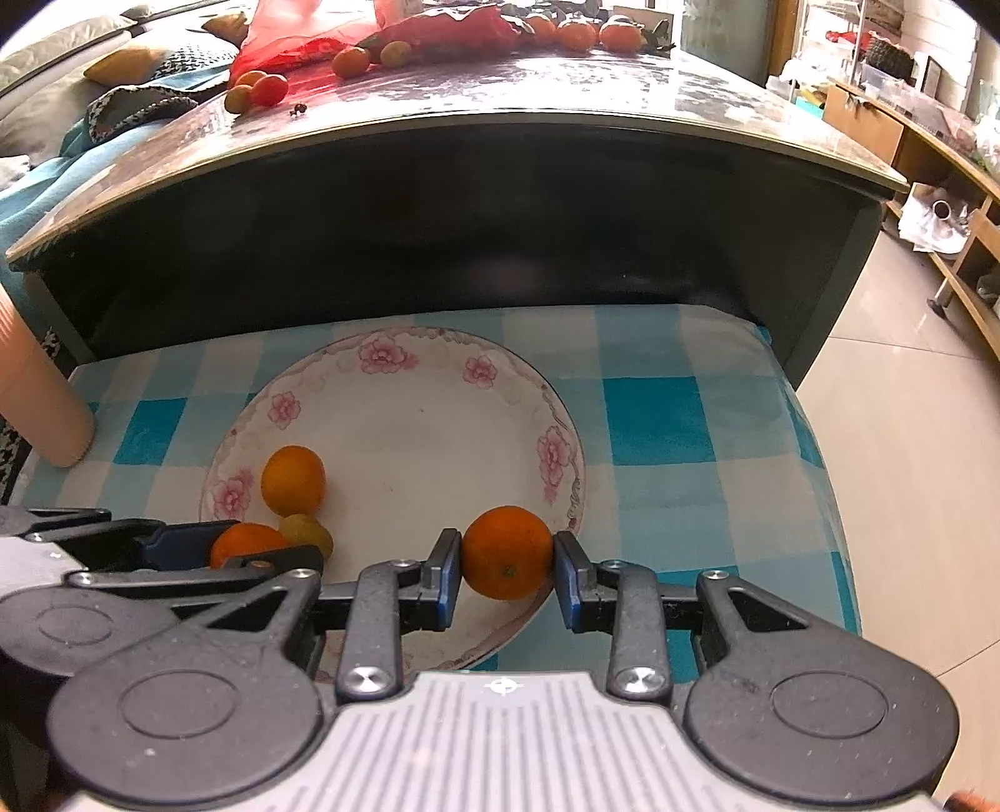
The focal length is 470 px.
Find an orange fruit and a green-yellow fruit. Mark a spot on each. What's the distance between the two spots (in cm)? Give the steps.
Orange fruit: at (508, 545), depth ≈ 13.1 cm
Green-yellow fruit: at (300, 528), depth ≈ 18.9 cm
Difference in the image plane ≈ 9.1 cm
Depth difference = 18.9 - 13.1 = 5.8 cm
Straight-line distance = √(difference in the image plane² + depth difference²) = √(9.1² + 5.8²) = 10.8 cm
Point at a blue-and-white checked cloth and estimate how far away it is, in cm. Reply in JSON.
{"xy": [706, 472], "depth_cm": 22.3}
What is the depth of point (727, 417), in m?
0.240
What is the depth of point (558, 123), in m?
0.177
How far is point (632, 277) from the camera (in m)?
0.263
